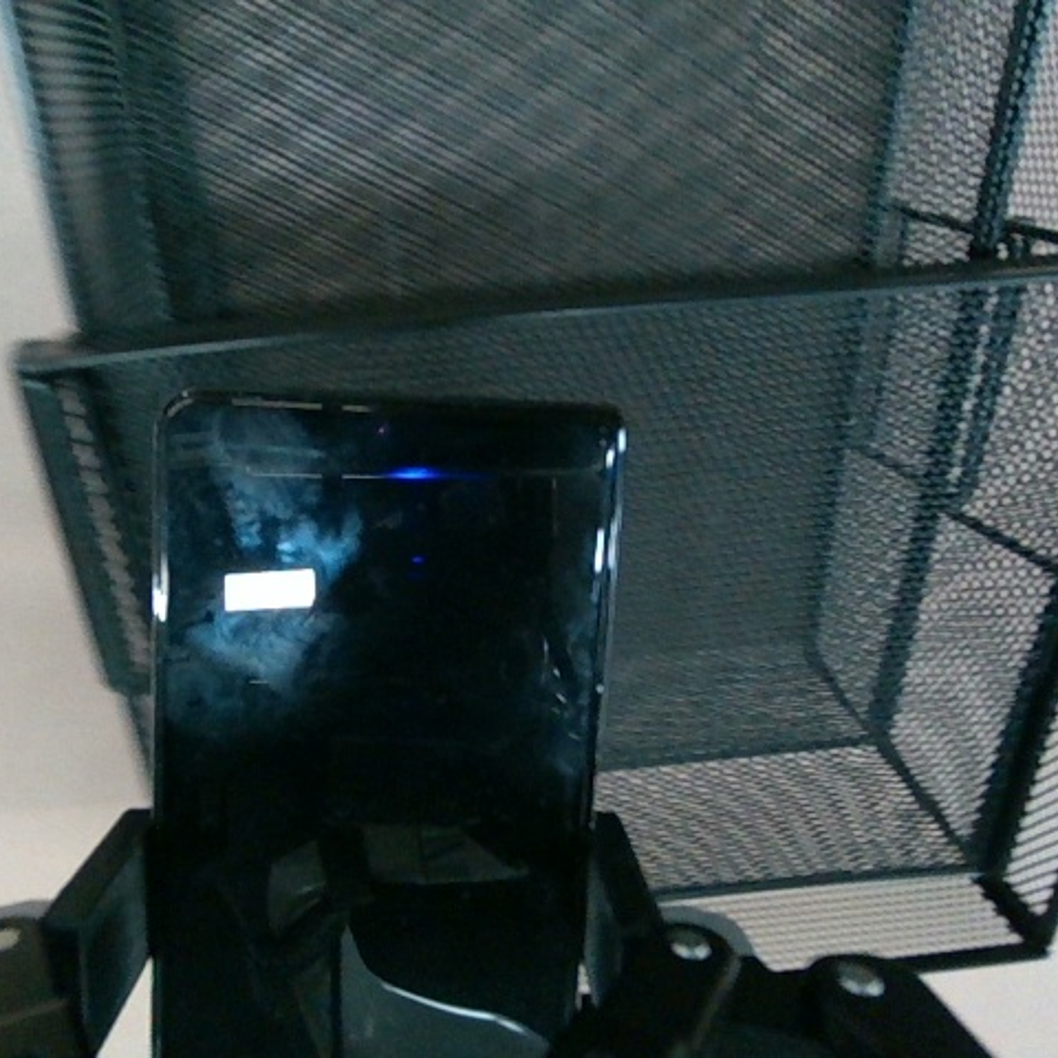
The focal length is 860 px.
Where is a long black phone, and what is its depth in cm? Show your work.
Position in the image: (382, 662)
Opposite edges: (154, 723), (597, 737)
Size in pixels = √((597 - 154)² + (737 - 723)²) = 443 px
Physical size ≈ 6.8 cm
Distance from the camera = focal length × physical size / size in pixels = 860 × 6.8 / 443 = 13.2 cm
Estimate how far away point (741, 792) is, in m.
0.311
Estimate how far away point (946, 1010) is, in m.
0.097
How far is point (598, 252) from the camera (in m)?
0.302
